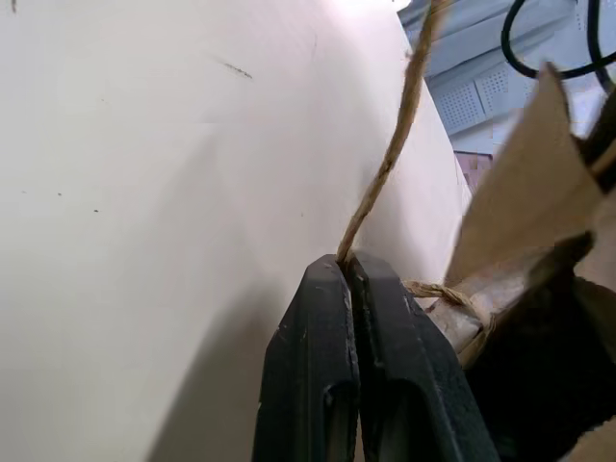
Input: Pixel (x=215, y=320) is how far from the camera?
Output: 91 mm
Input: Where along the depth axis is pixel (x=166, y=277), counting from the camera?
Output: 86 mm
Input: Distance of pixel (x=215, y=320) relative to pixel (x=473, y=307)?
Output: 64 mm
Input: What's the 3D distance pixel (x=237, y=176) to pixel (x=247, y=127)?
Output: 22 mm
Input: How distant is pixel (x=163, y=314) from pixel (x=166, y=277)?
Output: 8 mm
